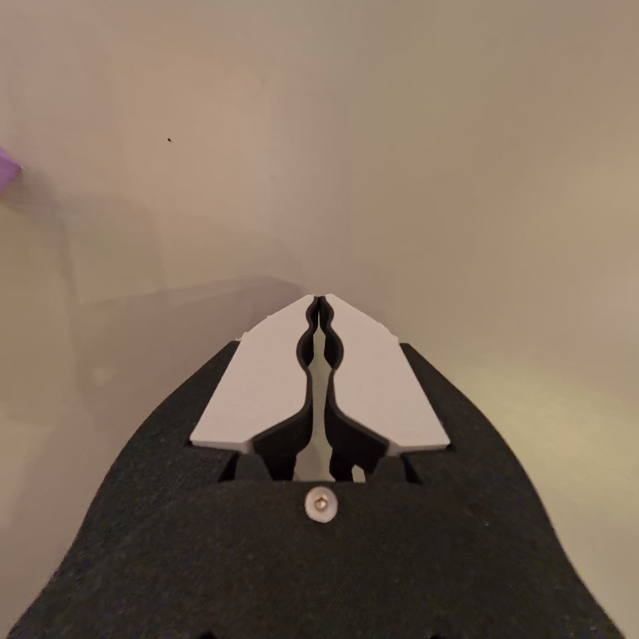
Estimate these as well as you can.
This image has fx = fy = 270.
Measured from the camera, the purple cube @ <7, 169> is 15.0 centimetres away.
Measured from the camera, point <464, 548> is 4.4 centimetres away.
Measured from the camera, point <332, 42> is 16.2 centimetres away.
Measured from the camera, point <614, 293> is 16.3 centimetres away.
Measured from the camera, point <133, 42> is 15.8 centimetres away.
